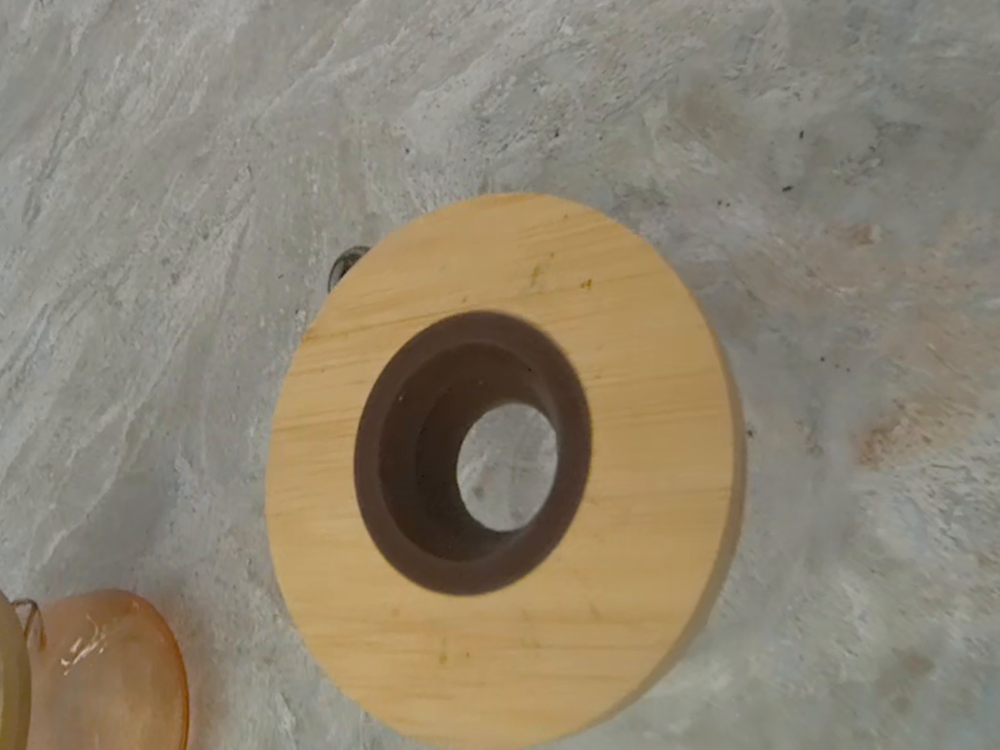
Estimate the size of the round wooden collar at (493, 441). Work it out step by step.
True span ≈ 11.7 cm
Edge pixels: (422, 218), (584, 727)
Span in the image = sqrt((584 - 422)^2 + (727 - 218)^2) = 534 px
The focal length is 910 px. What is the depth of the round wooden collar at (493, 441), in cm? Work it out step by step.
Depth = focal length * true span / span in the image = 910 * 11.7 / 534 = 19.9 cm
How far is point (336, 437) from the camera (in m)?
0.23
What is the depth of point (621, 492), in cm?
18.8
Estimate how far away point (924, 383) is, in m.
0.27
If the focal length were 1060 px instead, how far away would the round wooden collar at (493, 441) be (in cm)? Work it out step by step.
Depth = focal length * true span / span in the image = 1060 * 11.7 / 534 = 23.2 cm
